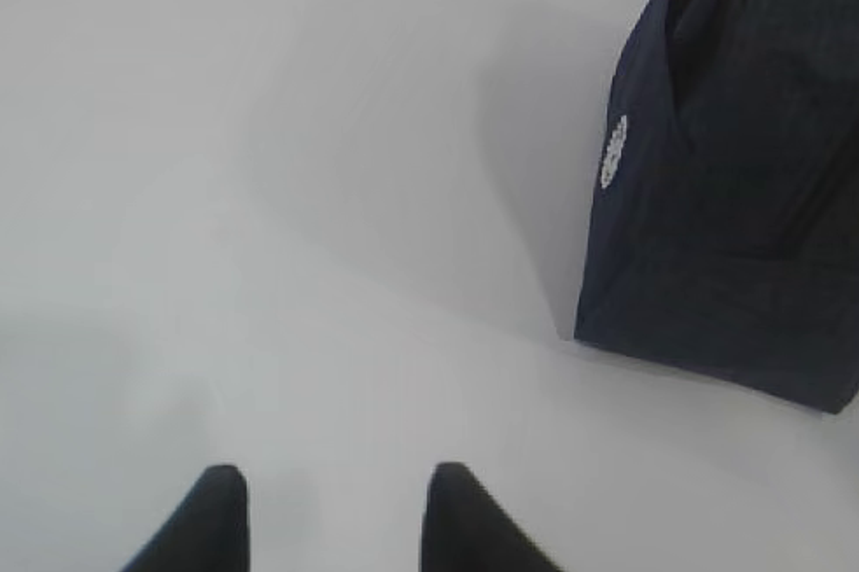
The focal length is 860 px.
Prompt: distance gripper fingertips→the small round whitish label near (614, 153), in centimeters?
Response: 32.7

